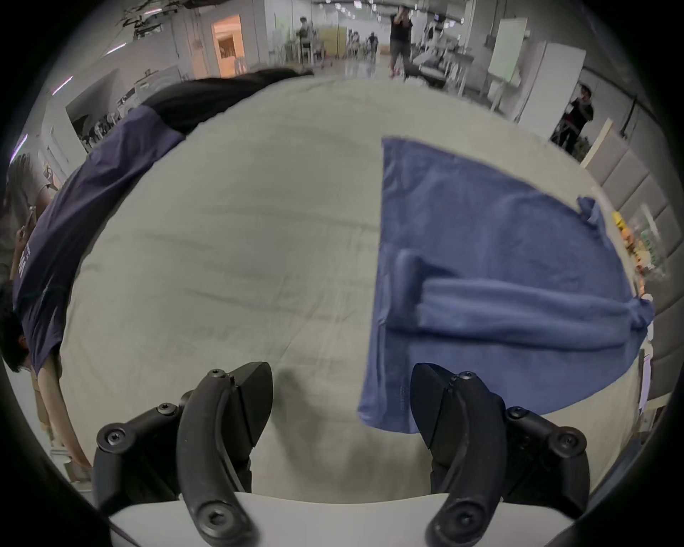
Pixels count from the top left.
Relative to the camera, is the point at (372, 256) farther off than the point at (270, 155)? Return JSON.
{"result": false}

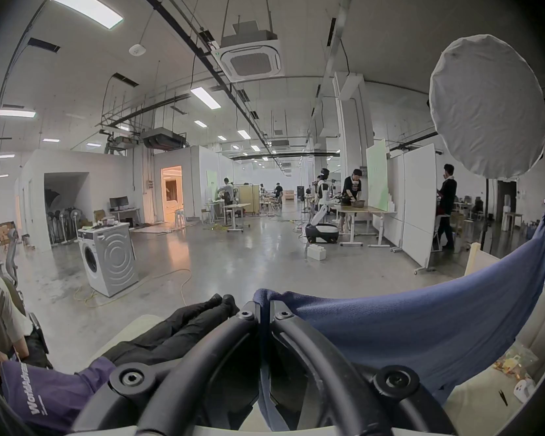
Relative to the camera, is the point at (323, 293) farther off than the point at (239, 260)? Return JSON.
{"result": false}

